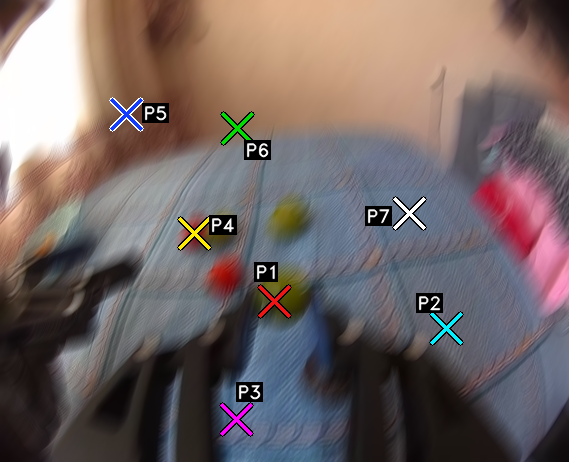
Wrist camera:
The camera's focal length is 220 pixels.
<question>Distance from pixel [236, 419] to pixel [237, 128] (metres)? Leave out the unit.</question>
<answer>1.303</answer>
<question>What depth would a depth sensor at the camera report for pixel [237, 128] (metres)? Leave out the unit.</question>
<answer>1.149</answer>
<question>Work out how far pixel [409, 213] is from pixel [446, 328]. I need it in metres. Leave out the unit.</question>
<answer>0.137</answer>
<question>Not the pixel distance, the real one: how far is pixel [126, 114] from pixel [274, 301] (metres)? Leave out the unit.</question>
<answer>0.854</answer>
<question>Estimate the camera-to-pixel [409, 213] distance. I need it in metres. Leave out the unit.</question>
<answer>0.214</answer>
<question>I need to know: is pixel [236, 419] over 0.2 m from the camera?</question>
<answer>No.</answer>
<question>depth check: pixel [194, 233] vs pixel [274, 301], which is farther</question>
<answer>pixel [194, 233]</answer>
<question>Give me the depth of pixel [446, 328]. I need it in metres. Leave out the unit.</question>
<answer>0.115</answer>
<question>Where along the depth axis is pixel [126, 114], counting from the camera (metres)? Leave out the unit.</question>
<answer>0.553</answer>
